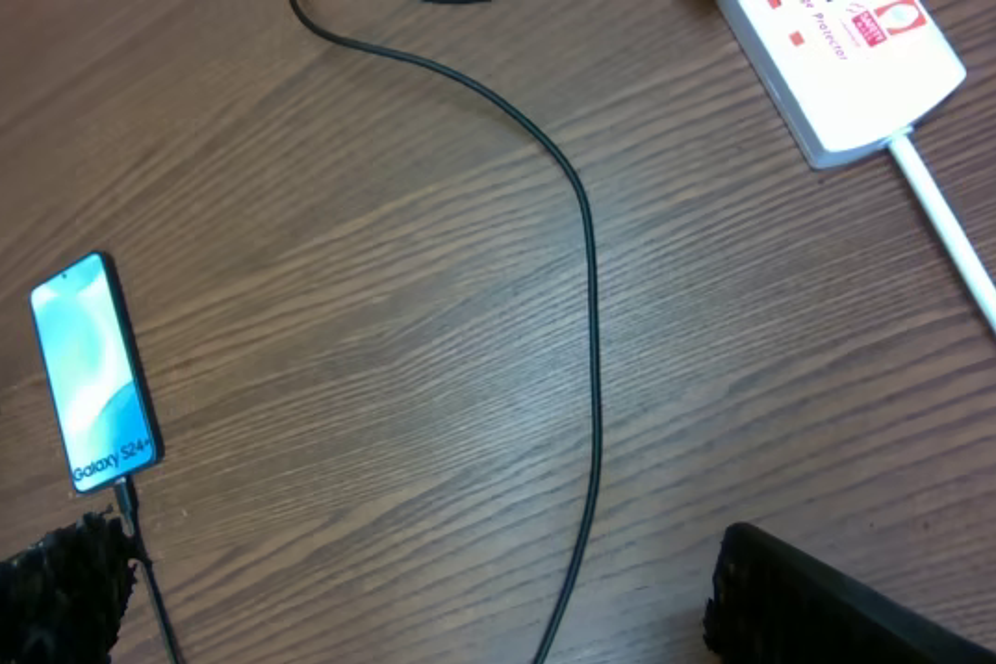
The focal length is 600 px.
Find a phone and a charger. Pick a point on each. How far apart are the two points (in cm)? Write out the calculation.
Phone: at (80, 314), depth ≈ 42.3 cm
Charger: at (859, 65), depth ≈ 26.7 cm
Offset in the image plane ≈ 45.2 cm
Depth offset = 42.3 − 26.7 = 15.6 cm
Distance = √(offset in the image plane² + depth offset²) = √(45.2² + 15.6²) = 47.8 cm
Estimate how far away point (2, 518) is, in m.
0.437
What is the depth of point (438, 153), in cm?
35.8
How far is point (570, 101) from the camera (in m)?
0.337
